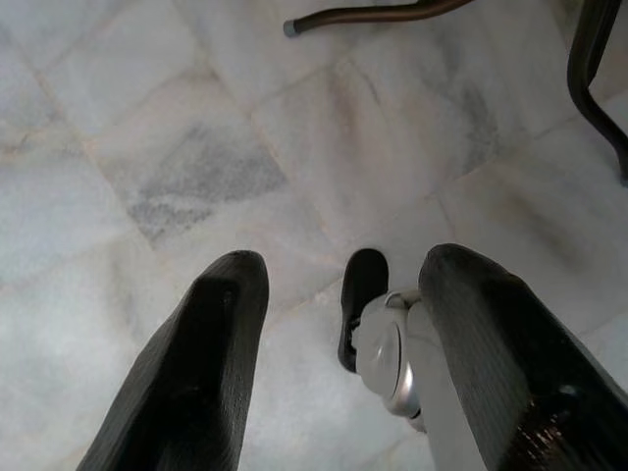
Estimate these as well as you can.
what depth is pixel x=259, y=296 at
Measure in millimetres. 90 mm.
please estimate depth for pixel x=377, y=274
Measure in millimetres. 628 mm.
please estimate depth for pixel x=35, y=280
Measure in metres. 0.648 m.
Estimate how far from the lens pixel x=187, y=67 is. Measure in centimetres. 66.9 cm.
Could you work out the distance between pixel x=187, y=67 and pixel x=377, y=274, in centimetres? 46.8 cm.
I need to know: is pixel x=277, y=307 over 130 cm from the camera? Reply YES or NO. NO.
